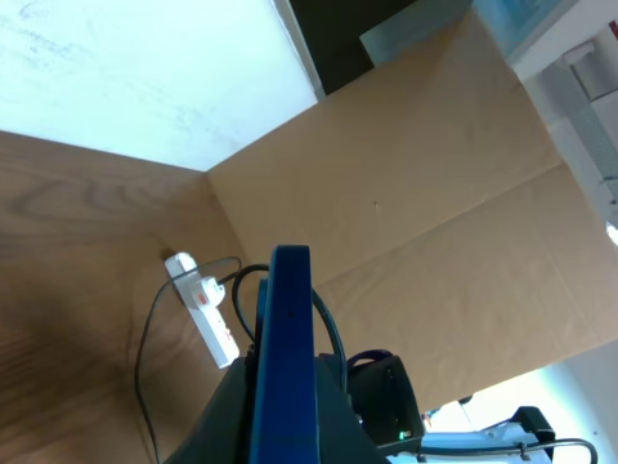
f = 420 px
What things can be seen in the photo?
Power strip, dark cables, brown cardboard, wood-grain surface, white panel, blue gripper part
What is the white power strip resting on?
The white power strip is resting on a brown wood-grain surface.
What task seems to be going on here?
The robot or gripper seems to be working with a white power strip and the dark cable by it.
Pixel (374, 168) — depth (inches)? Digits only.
40.5
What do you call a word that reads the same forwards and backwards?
A word that reads the same in both directions is called a palindrome.
